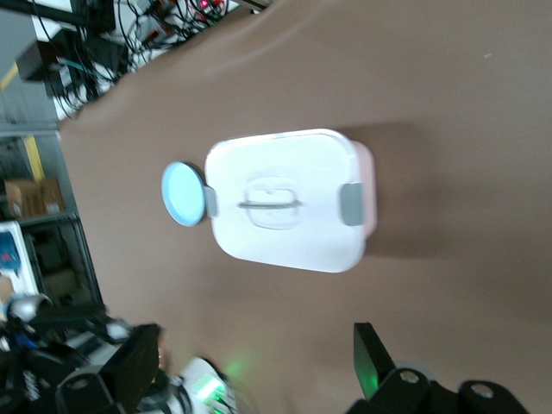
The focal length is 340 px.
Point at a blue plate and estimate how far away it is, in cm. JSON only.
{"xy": [181, 183], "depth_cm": 95.7}
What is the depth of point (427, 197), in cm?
59.1
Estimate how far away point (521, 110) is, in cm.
48.9
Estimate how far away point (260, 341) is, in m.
0.925
